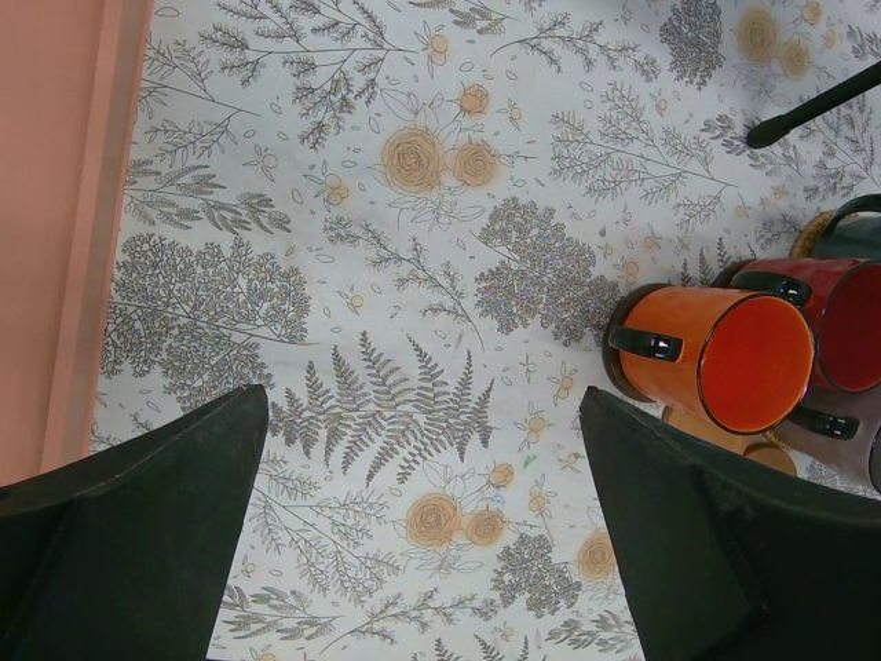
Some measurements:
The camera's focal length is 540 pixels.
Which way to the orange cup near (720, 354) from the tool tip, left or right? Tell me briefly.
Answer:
Right, as far as I can tell.
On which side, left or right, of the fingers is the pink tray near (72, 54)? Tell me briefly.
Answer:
My answer: left.
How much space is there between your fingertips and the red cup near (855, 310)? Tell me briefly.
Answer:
Close to 38.9 centimeters.
